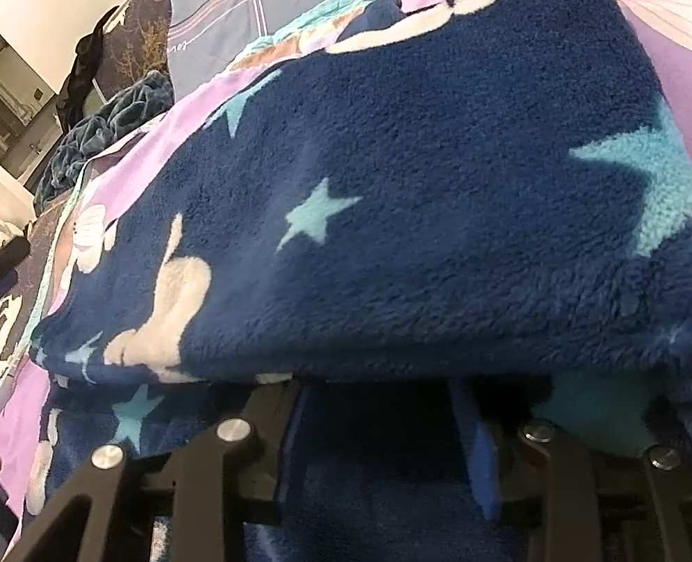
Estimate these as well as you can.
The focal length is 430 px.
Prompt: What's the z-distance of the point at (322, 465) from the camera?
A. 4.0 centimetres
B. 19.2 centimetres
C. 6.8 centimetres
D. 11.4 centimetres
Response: D

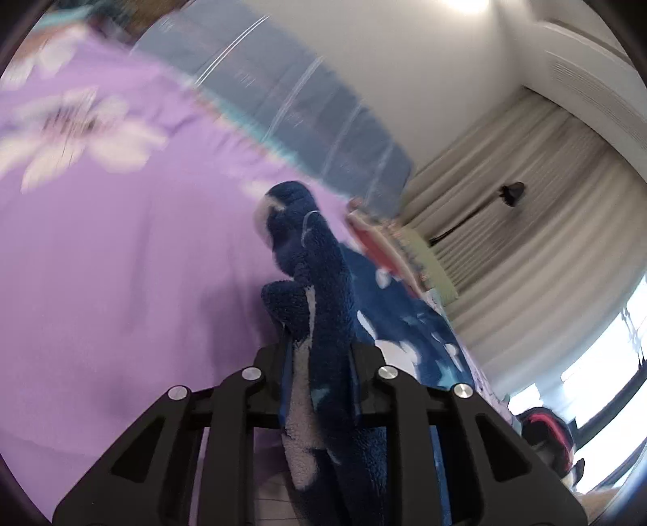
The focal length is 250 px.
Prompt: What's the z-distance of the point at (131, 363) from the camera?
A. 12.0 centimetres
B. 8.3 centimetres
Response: B

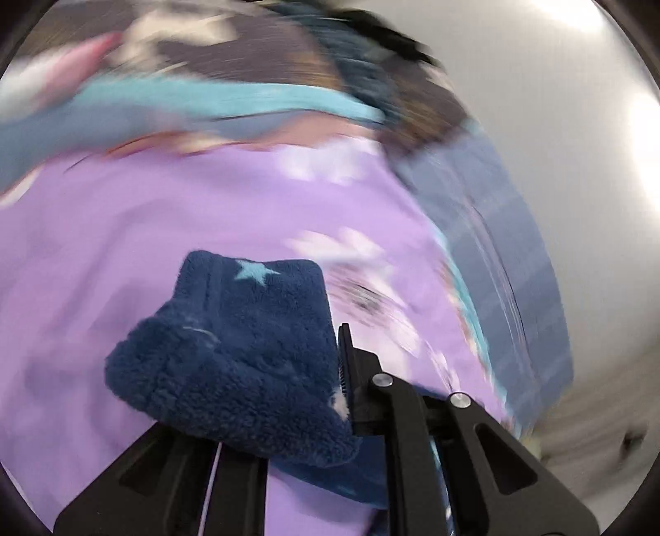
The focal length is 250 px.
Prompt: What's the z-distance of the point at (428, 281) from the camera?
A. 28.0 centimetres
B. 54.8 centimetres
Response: B

